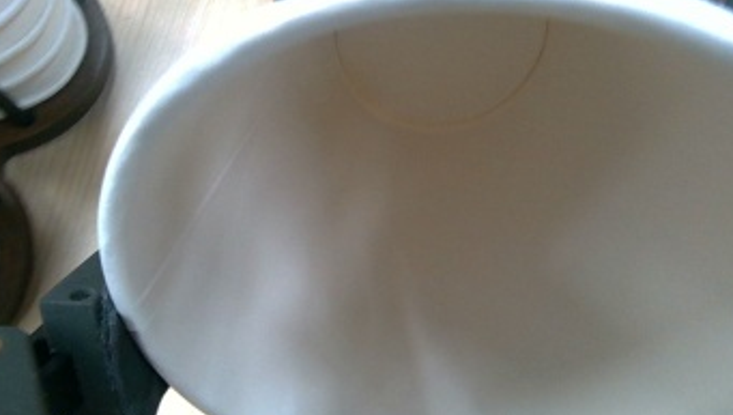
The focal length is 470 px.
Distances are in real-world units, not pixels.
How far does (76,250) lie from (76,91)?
7.0 centimetres

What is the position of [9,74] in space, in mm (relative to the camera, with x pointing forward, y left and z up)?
(168, 132, 50)

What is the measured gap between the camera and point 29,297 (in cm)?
17.9

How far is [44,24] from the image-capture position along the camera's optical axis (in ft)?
0.56

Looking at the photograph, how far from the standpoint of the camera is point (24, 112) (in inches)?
7.19

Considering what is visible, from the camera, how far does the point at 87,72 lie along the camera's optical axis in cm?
20.3

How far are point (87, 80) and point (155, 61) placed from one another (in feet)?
0.11

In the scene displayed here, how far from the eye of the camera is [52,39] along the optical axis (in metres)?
0.18

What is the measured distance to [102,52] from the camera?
8.25 inches

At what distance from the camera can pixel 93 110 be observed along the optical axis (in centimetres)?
21.0

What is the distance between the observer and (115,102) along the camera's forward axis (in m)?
0.21

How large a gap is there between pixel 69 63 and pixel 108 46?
0.078ft

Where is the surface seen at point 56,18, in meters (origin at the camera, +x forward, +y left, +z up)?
(0.179, 0.122, 0.074)

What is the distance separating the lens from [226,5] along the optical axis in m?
0.25

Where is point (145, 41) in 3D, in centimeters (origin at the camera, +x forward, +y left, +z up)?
(22.8, 11.0, 8.2)
